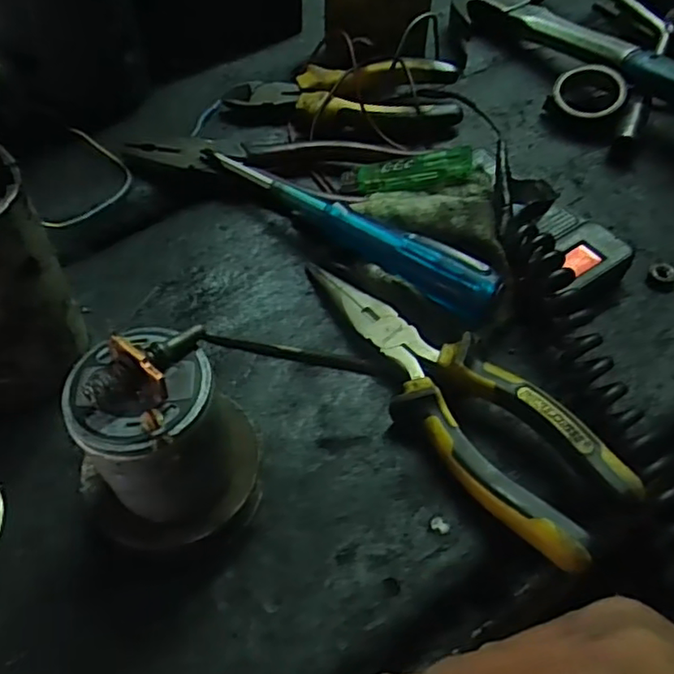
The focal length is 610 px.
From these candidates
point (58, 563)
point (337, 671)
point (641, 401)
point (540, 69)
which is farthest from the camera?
point (540, 69)

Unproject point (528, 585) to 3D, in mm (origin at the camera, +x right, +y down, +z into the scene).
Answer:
(83, 109, 267)

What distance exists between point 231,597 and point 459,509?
100 millimetres

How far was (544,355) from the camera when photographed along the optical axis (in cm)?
31.2

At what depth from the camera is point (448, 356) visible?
0.927 feet

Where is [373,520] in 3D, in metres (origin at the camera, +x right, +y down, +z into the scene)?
(0.015, 0.078, 0.260)

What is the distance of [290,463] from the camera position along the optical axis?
0.910 ft

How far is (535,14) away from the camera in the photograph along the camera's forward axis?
462mm

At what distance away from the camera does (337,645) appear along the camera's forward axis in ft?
0.749

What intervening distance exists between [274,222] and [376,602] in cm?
22.3

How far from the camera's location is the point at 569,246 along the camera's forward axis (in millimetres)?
333

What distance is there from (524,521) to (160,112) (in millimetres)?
356

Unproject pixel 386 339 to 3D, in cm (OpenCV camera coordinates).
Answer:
(2.5, 0.1, 30.1)

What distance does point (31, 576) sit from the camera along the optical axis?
248 mm

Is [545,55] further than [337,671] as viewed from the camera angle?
Yes

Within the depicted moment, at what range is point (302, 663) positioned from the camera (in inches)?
8.84

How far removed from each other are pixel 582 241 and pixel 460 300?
0.087 metres

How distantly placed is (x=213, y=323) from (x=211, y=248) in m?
0.053

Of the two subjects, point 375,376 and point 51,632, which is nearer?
point 51,632

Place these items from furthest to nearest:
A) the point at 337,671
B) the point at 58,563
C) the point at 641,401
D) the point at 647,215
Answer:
1. the point at 647,215
2. the point at 641,401
3. the point at 58,563
4. the point at 337,671

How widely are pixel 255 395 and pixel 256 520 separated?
0.206 ft

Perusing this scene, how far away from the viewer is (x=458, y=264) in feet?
0.993

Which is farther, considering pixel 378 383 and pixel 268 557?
pixel 378 383
